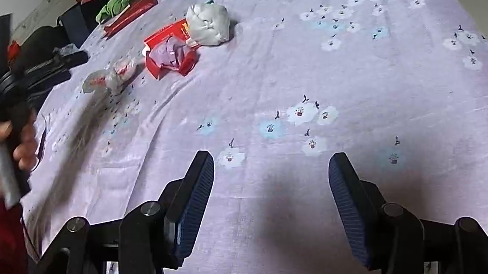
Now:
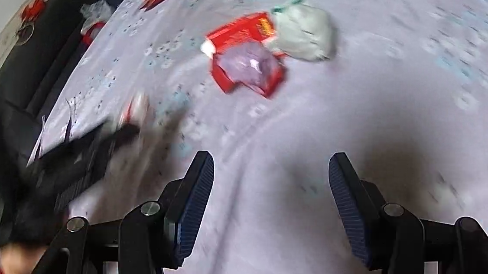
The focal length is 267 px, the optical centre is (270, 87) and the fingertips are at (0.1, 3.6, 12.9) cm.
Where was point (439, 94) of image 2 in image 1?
[308, 44]
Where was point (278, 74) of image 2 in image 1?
[190, 56]
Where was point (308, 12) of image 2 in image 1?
[205, 6]
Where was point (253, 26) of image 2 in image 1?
[177, 29]
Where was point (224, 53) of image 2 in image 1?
[153, 48]
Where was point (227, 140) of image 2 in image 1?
[154, 108]
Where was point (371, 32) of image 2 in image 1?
[262, 17]
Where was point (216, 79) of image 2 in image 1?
[149, 70]
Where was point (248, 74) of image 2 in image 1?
[168, 57]
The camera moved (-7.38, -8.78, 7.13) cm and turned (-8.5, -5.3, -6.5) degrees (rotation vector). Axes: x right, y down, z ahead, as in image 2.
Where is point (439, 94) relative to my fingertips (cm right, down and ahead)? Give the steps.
Same point in image 1: (308, 44)
Lens distortion: too large to triangulate
Estimated depth ≈ 20.0 cm
Right of the camera ≈ 14.9 cm
Down from the camera ≈ 0.6 cm
From the fingertips = (right, down, depth) - fingertips = (14.9, 0.6, 20.0) - (0.1, 3.6, 12.9) = (14.8, -3.0, 7.1) cm
If I closed now, would that point be between the fingertips? no
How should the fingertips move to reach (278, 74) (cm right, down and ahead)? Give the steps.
Same point in image 1: (190, 56)
Lens distortion: small
Corrected for the turn = (190, 56) rotated by (8.5, 5.3, 6.5) degrees = (220, 8)
Disparity in y = 8 - 74 = -66 px
Pixels from centre = 8 - 87 = -79 px
Depth = (focal length · move down - pixels from centre · move ahead) / disparity = (267 · (-8.78) - (-79) · 7.13) / (-66) = (-2344.26 - (-563.27)) / (-66) = -1780.99 / (-66) = 27.0 cm
Right of the camera = (x - centre x) · depth / focal length = (278 - 270) · 27.0 / 267 = 0.8 cm
Down from the camera = (y - centre y) · depth / focal length = (74 - 87) · 27.0 / 267 = -1.3 cm
From the fingertips = (right, down, depth) - fingertips = (0.8, -1.3, 27.0) - (0.1, 3.6, 12.9) = (0.7, -4.9, 14.1) cm
If I closed now, would that point be between the fingertips? no
